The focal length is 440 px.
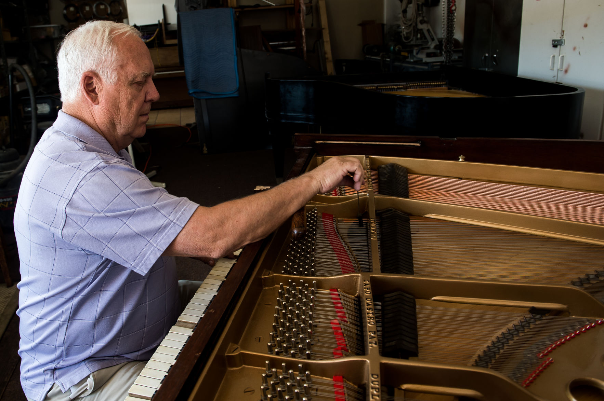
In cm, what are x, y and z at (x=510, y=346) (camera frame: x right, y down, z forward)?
(52, 37, 111)

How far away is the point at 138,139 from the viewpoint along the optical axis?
6547 millimetres

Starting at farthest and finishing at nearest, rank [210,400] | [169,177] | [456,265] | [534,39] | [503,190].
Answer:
[169,177]
[534,39]
[503,190]
[456,265]
[210,400]

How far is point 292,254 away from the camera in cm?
132

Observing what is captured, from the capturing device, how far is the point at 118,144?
1.41m

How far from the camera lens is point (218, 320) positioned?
931 mm

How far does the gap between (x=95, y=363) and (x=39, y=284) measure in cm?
27

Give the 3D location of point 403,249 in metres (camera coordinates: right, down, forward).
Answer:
(0.32, 0.15, 1.40)

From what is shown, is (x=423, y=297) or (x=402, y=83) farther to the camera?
(x=402, y=83)

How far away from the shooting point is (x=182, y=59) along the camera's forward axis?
564cm

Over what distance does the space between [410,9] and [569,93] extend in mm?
4819

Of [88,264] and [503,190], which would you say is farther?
[503,190]

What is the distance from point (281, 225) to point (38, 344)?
768 mm

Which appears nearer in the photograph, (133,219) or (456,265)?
(133,219)

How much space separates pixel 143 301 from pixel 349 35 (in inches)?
313

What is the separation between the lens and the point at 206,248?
1147mm

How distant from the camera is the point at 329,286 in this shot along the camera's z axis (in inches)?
45.7

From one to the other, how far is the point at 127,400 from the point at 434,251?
3.47ft

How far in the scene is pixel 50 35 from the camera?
7.07 metres

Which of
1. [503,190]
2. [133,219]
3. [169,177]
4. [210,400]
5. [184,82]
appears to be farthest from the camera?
[184,82]

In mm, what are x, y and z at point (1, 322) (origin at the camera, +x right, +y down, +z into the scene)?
(-1723, 699, 2547)

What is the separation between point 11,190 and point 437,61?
14.3ft

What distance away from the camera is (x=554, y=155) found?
1811 millimetres
